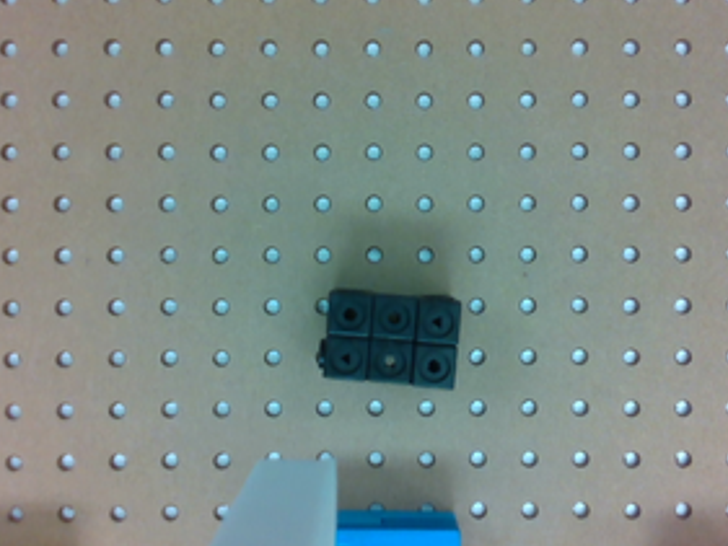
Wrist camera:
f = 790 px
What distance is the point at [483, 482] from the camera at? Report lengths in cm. 39.1 centimetres
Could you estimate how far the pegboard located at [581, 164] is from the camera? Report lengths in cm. 39.0 centimetres
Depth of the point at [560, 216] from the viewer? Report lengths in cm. 39.0 centimetres
